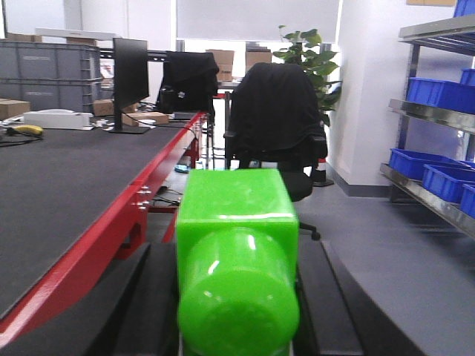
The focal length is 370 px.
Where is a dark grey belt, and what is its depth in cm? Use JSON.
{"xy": [59, 179], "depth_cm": 113.2}
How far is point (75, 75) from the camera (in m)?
2.190
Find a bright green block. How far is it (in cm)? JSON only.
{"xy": [235, 215], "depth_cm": 8.8}
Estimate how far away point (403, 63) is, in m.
2.719
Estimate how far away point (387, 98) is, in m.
2.781
